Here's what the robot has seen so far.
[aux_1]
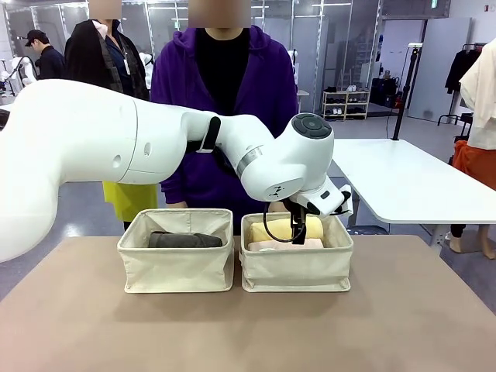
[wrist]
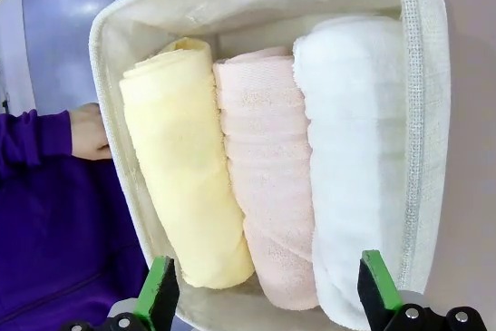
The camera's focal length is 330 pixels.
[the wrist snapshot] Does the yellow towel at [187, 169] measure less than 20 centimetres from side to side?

yes

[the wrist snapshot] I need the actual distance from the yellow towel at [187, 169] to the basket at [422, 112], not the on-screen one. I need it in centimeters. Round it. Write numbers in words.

seventeen centimetres

